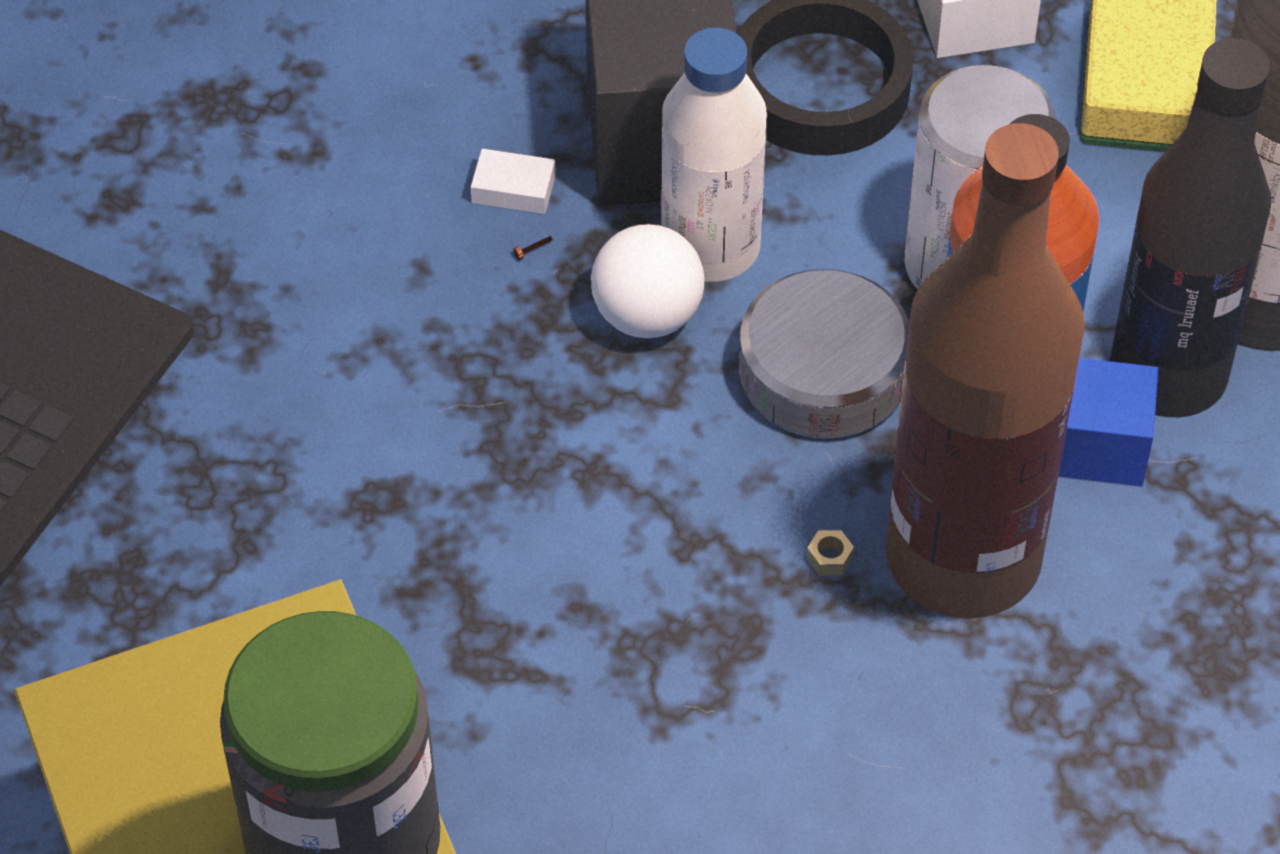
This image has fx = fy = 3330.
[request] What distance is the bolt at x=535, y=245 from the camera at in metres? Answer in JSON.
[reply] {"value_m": 1.71}
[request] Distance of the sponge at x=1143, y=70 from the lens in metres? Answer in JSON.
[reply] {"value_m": 1.74}
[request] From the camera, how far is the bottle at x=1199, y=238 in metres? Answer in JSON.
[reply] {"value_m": 1.54}
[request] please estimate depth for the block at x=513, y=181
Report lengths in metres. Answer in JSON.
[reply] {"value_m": 1.72}
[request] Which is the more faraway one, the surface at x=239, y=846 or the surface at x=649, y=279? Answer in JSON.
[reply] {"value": "surface at x=649, y=279"}
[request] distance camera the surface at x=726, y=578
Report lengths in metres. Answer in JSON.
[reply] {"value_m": 1.60}
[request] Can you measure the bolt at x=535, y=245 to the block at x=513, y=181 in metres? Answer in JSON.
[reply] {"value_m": 0.04}
